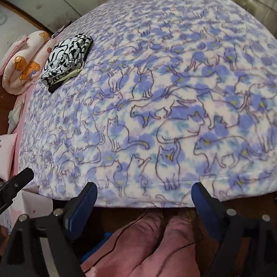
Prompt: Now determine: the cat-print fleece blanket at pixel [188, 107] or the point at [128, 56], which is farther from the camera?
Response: The point at [128, 56].

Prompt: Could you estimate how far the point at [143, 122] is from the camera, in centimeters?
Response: 35.0 centimeters.

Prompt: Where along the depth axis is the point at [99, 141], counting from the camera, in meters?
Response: 0.397 meters.

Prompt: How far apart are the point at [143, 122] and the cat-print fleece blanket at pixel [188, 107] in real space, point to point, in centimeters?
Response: 11.9 centimeters.

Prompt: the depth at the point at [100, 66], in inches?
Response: 19.0 inches.

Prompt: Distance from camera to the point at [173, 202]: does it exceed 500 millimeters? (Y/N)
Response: N.

